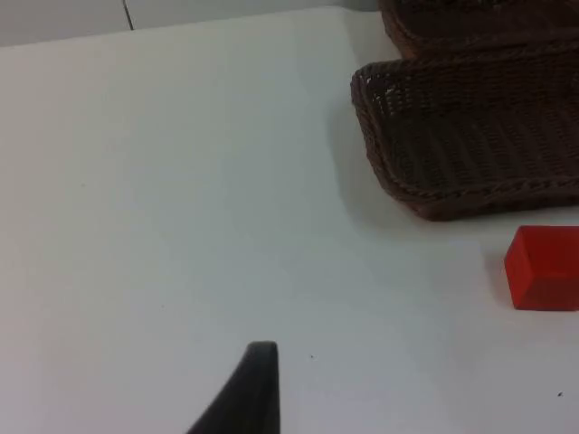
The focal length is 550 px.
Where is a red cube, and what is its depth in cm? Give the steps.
Pixel: (543, 268)
Opposite edges: (541, 226), (541, 310)
Size in the image = 310 - 226 = 84 px
Actual size ~ 6.6 cm
Depth = focal length * actual size / size in the image = 550 * 6.6 / 84 = 43.2 cm
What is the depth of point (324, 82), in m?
0.644
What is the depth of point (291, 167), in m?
0.557
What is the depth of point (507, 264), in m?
0.463
